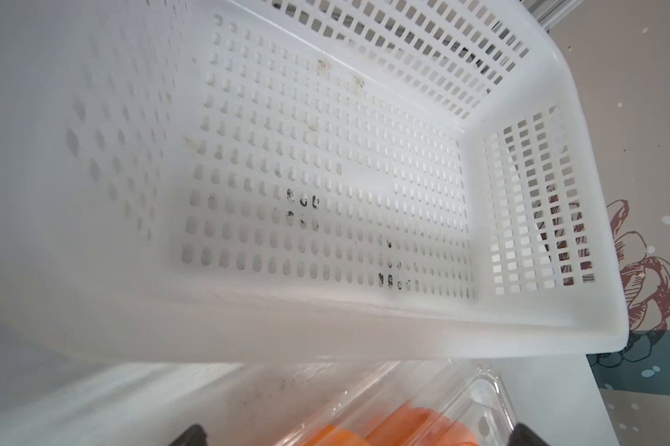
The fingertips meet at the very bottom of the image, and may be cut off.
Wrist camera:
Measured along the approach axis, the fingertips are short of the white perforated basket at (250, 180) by 15 cm.
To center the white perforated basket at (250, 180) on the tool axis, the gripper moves 7 cm left and 4 cm up.
